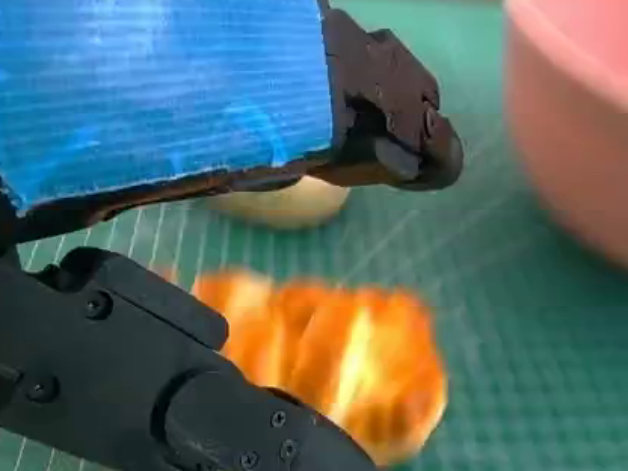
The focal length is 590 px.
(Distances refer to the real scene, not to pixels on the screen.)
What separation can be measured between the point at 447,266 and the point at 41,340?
0.193m

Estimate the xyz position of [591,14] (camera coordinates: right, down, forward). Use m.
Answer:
(0.136, -0.108, 0.288)

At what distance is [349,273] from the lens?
241 mm

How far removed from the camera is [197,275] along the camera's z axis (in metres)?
0.234

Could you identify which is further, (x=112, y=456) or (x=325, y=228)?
(x=325, y=228)

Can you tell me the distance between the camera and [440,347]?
216mm

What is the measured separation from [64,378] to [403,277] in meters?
0.177

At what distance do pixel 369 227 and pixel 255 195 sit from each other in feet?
0.168

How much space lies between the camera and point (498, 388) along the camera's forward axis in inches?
8.06

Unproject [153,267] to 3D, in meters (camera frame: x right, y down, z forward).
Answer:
(-0.063, 0.013, 0.236)

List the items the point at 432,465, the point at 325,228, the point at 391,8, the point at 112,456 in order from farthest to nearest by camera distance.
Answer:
the point at 391,8
the point at 325,228
the point at 432,465
the point at 112,456

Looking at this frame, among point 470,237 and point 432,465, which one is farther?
point 470,237

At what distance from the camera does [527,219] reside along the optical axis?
0.273 metres

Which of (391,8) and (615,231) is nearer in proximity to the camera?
(615,231)

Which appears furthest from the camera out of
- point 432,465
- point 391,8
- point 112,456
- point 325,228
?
point 391,8

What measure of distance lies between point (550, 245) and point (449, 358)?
84 mm

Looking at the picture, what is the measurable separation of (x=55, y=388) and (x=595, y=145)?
0.187 meters

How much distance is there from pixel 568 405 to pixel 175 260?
0.157 metres

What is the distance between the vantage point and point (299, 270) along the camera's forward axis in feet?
0.787

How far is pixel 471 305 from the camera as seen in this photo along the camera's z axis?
0.232 metres

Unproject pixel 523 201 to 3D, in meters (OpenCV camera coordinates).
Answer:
(0.101, -0.016, 0.282)

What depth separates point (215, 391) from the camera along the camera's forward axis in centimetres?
8.9

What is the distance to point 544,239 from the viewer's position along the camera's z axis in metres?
0.263
